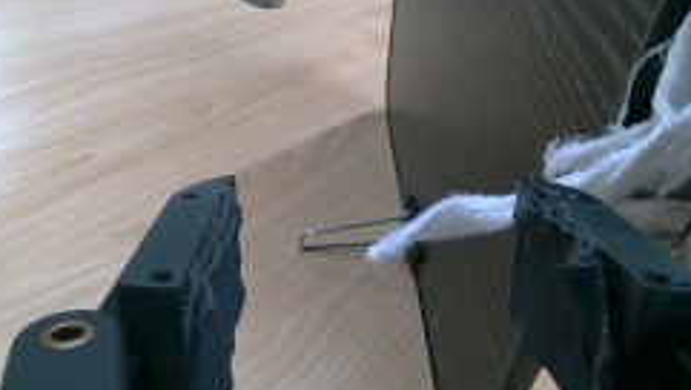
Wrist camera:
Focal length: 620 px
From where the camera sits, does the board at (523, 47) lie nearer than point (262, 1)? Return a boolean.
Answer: true
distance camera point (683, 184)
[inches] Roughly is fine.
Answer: 5 in
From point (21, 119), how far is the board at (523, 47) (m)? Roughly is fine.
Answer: 0.30 m
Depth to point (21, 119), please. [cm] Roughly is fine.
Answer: 36 cm
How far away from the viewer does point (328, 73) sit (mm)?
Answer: 512 mm
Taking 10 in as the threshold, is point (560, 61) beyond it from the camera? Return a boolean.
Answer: false
